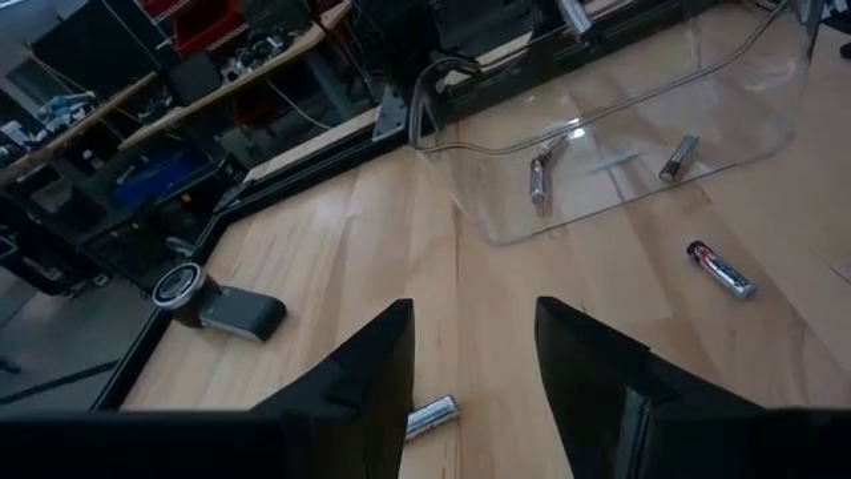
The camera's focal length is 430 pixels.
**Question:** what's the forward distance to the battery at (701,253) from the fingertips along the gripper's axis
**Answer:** 137 millimeters

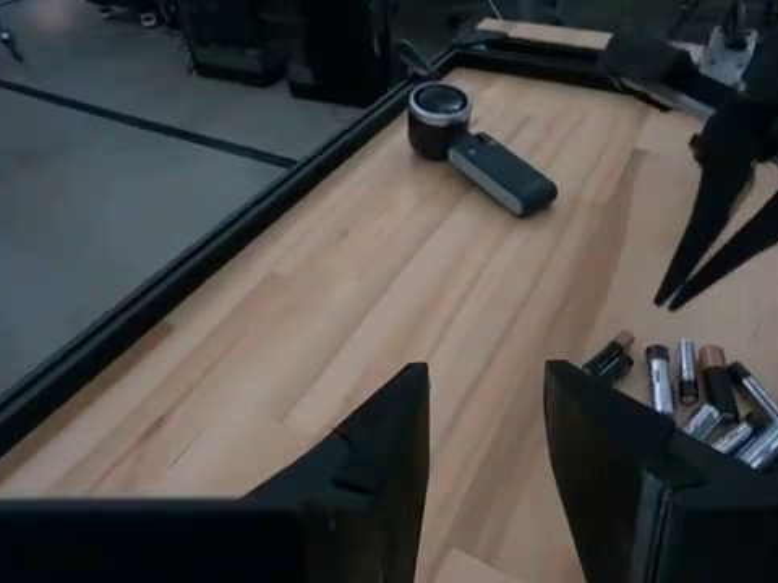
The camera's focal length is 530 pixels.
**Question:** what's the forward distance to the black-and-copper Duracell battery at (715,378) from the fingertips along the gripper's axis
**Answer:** 174 millimeters

